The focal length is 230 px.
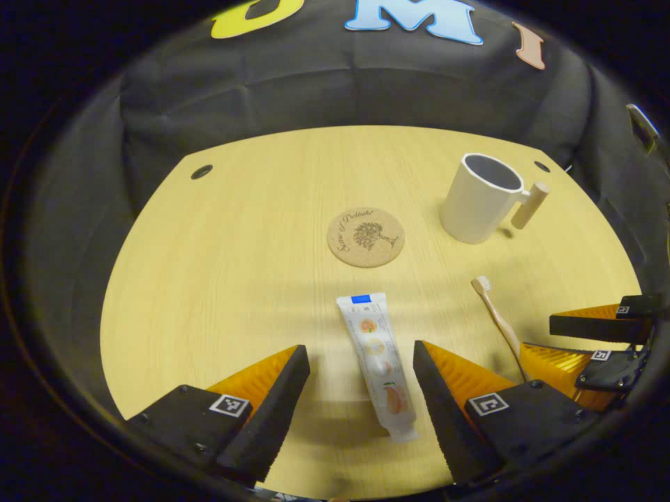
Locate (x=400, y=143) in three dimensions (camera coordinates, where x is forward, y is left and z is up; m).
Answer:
(0.446, -0.144, 0.285)

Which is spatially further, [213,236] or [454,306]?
[213,236]

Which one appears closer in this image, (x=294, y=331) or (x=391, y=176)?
(x=294, y=331)

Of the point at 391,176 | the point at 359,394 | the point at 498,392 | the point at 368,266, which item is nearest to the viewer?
the point at 498,392

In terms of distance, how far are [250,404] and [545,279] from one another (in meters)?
0.38

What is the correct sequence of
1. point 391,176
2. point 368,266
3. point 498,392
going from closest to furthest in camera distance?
point 498,392 < point 368,266 < point 391,176

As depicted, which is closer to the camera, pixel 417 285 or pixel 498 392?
pixel 498 392

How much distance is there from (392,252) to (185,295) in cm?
28.7

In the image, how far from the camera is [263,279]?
0.862 feet

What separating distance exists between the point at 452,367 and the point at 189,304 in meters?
0.30

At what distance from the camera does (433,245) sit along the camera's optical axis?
10.65 inches

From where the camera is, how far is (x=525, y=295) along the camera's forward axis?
212mm

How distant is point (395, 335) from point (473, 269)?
0.14 m

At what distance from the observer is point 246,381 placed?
95 mm

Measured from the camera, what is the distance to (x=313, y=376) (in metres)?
0.19

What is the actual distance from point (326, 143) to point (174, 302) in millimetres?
454

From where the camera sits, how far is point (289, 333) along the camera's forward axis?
22.2 cm

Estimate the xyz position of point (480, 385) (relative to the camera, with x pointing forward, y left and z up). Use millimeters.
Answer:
(72, -68, -75)

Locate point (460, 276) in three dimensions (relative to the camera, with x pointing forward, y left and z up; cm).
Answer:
(23.9, -15.1, -3.5)

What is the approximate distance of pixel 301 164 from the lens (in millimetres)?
403

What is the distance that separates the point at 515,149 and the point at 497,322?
660 mm

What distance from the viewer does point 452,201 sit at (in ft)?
0.83

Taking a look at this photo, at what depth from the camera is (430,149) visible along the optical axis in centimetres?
42.9
